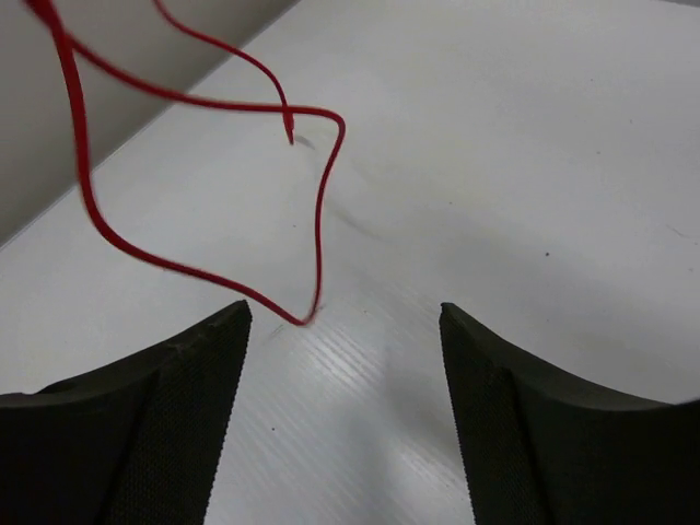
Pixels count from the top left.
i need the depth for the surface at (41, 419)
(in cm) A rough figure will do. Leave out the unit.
5
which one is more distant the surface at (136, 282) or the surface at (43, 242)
surface at (43, 242)
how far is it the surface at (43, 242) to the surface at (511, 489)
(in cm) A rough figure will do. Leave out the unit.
48
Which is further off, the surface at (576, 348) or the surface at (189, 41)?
surface at (189, 41)
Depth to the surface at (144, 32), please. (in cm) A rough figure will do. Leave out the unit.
47
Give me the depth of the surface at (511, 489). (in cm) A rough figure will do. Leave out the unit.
8
